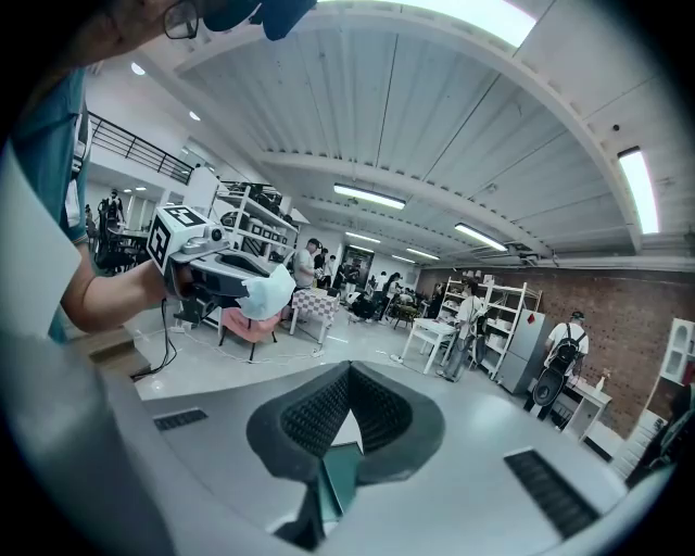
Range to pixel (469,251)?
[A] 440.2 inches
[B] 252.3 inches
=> [B]
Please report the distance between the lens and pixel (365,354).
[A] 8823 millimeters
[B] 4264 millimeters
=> [B]
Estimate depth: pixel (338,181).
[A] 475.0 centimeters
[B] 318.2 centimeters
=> [A]
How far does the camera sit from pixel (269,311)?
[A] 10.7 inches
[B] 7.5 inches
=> [A]
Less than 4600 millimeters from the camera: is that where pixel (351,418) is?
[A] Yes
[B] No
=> [A]
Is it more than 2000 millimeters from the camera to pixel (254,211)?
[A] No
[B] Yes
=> [B]
